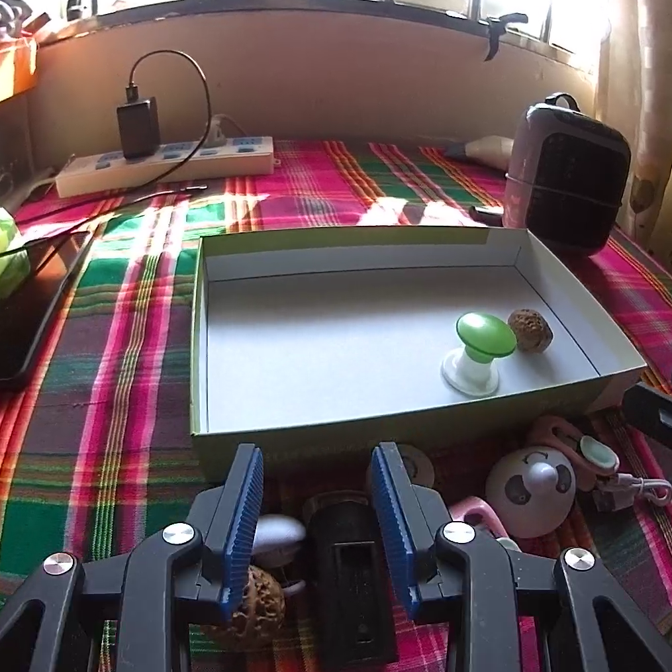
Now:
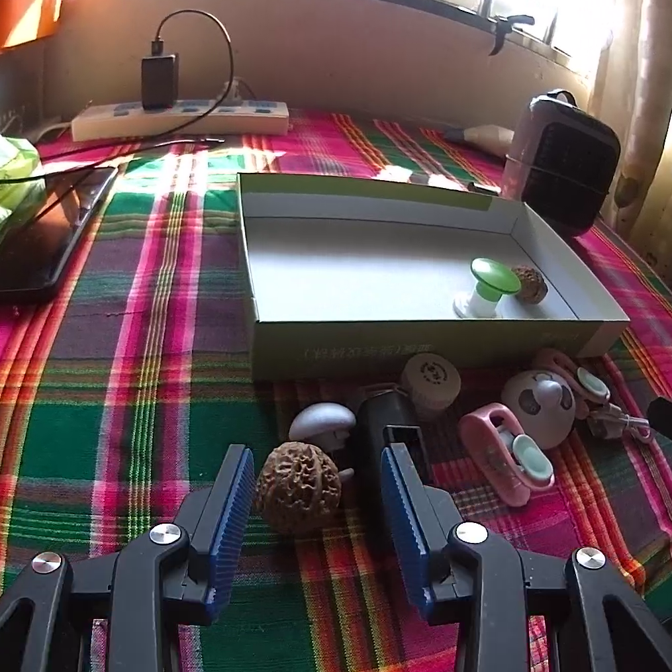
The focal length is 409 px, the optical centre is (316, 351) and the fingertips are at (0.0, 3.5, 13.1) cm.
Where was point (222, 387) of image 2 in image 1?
[177, 488]
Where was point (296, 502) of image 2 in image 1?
[231, 629]
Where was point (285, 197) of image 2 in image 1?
[255, 257]
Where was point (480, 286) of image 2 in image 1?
[468, 350]
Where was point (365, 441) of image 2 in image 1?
[314, 556]
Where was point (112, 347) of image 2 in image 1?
[77, 442]
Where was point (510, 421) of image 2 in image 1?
[489, 520]
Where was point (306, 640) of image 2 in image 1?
out of view
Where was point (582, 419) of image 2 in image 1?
[588, 491]
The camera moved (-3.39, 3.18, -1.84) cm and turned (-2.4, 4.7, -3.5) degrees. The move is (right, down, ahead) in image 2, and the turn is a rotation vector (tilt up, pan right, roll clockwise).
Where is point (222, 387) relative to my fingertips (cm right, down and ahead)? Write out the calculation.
Same point in image 1: (177, 488)
Lens distortion: too large to triangulate
Depth by eye ≈ 17.6 cm
Right of the camera = (x − centre x) × depth / focal length = (222 − 316) × 17.6 / 409 = -4.0 cm
Down from the camera = (y − centre y) × depth / focal length = (387 − 351) × 17.6 / 409 = 1.5 cm
Offset = (right, down, depth) − fingertips = (-4.0, 1.5, 17.6) − (0.0, 3.5, 13.1) = (-4.0, -2.0, 4.5) cm
Would closing now pinch that exact spot? no
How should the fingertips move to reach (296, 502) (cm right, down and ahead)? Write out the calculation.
Same point in image 1: (231, 629)
Lens distortion: too large to triangulate
Depth by eye ≈ 12.2 cm
Right of the camera ≈ -0.6 cm
Down from the camera ≈ 4.8 cm
Offset = (right, down, depth) − fingertips = (-0.6, 4.8, 12.2) − (0.0, 3.5, 13.1) = (-0.6, 1.3, -0.9) cm
Would closing now pinch that exact spot? maybe
